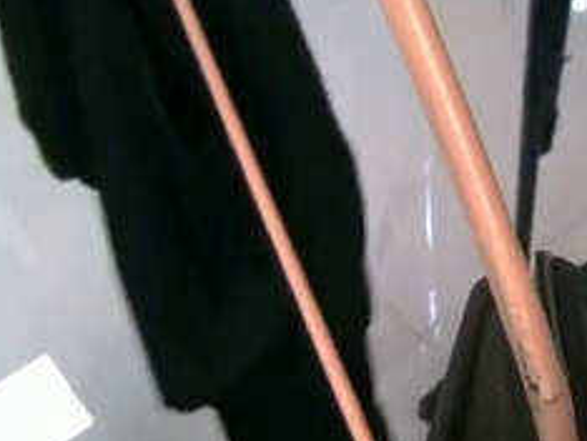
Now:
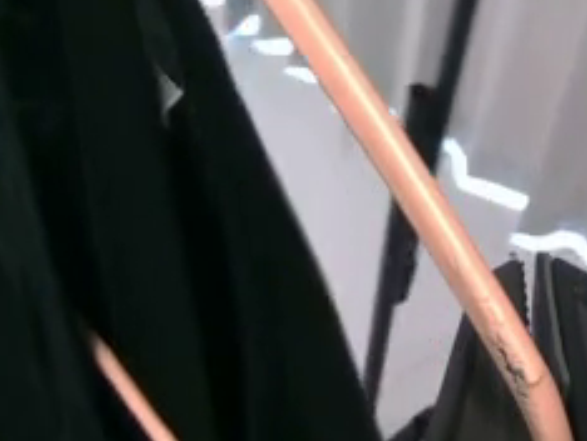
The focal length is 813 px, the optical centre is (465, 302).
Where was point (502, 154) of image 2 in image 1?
out of view
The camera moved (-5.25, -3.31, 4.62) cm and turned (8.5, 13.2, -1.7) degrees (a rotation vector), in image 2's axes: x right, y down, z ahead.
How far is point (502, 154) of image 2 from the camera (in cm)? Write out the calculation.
Match in image 1: out of view, so can't triangulate
Depth ≈ 174.1 cm
